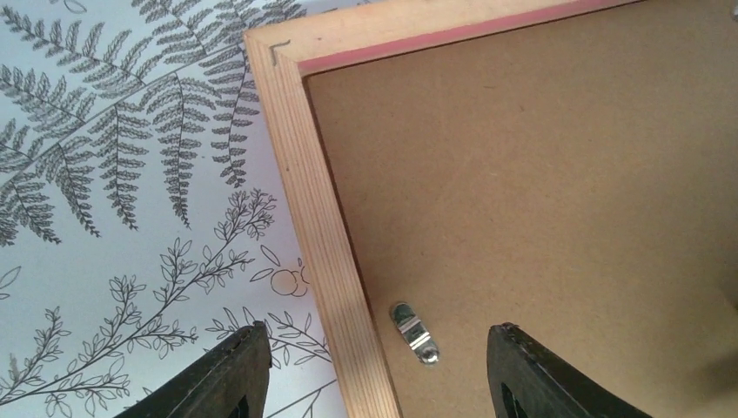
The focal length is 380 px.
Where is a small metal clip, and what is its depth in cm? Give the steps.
Location: (413, 331)
Opposite edges: (395, 305), (435, 362)
Size in the image = √((435 − 395)² + (362 − 305)²) = 70 px
Physical size ≈ 2.4 cm
Depth = focal length × physical size ÷ size in the image = 380 × 2.4 ÷ 70 = 13.0 cm
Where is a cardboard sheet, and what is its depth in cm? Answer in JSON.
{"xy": [531, 144], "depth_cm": 14.4}
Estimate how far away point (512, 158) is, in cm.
14.2
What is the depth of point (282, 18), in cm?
14.3
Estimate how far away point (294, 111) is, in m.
0.122
